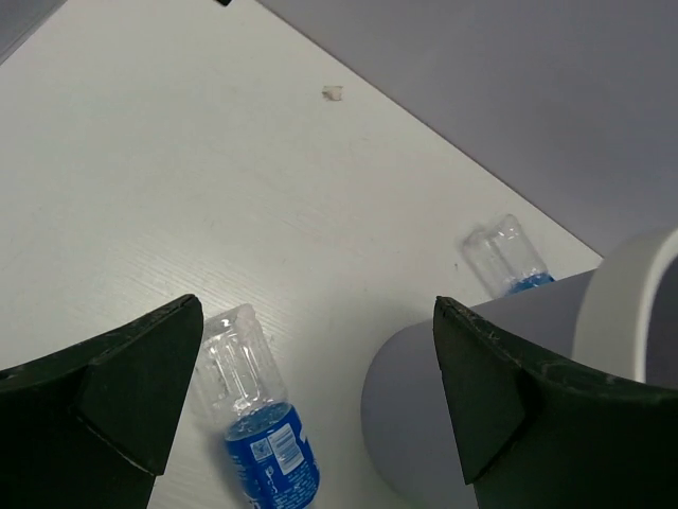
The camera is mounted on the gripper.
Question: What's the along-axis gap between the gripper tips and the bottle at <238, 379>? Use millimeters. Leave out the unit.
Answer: 72

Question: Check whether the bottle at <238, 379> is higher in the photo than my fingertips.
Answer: no

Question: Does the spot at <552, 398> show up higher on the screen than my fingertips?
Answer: no

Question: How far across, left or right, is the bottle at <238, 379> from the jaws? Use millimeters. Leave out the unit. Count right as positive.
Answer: -79

